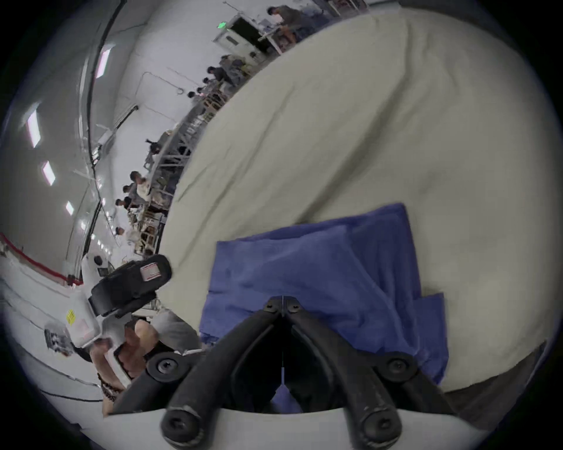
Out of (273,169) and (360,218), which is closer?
(360,218)

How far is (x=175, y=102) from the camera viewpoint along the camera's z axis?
5.158 m

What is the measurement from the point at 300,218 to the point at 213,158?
52.5cm

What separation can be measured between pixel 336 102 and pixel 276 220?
22.3 centimetres

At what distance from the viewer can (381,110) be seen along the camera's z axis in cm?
16.0

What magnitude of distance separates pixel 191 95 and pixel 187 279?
17.441 ft

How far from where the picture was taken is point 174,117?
586.1cm

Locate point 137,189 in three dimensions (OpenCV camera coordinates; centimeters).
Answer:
(-235.9, -57.7, 201.4)

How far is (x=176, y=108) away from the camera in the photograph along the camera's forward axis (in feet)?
17.834

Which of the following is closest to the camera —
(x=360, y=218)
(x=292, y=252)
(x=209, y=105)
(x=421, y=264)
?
(x=421, y=264)

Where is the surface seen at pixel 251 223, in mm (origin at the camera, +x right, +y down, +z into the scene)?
(-49, -2, 263)

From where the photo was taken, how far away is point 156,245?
5.298ft

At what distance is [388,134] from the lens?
0.485 ft

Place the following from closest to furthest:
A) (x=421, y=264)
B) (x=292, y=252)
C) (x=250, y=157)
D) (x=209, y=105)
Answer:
(x=421, y=264), (x=292, y=252), (x=250, y=157), (x=209, y=105)

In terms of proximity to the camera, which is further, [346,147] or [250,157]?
[250,157]

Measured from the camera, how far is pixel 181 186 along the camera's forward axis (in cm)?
91.0

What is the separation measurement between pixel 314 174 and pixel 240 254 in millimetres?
153

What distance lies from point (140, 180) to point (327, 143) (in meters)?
2.943

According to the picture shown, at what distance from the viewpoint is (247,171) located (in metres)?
0.333

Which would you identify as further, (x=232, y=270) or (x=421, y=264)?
(x=232, y=270)

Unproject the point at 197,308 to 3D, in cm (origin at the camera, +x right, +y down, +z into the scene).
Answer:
(-19.1, 19.0, 31.9)

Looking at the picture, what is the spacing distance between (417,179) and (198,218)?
0.504 m

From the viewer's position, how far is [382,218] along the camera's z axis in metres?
0.131
